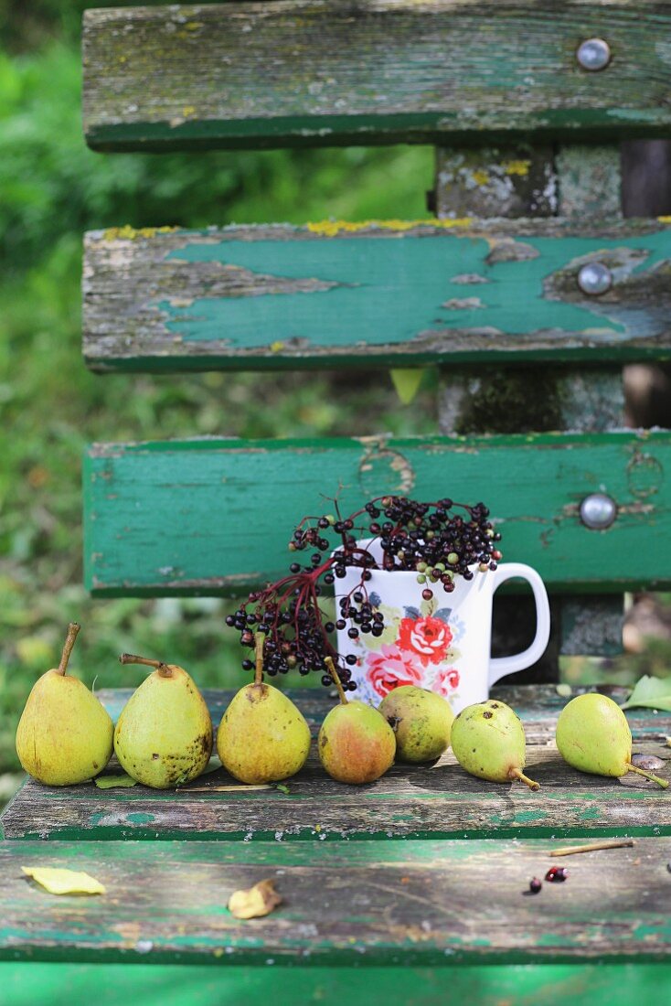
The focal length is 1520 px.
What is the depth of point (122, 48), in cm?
101.8
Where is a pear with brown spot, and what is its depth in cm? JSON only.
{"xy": [262, 732], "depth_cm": 78.3}
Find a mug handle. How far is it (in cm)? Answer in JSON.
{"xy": [541, 622], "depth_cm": 90.7}
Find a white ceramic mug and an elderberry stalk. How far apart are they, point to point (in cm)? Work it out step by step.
White ceramic mug: pixel (434, 634), depth ≈ 86.4 cm
Elderberry stalk: pixel (331, 561), depth ≈ 86.2 cm
Difference in the image plane ≈ 7.2 cm
Depth difference = 86.4 − 86.2 = 0.2 cm
Straight-line distance = √(difference in the image plane² + depth difference²) = √(7.2² + 0.2²) = 7.2 cm
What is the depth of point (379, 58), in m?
1.014
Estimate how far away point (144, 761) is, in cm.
78.5
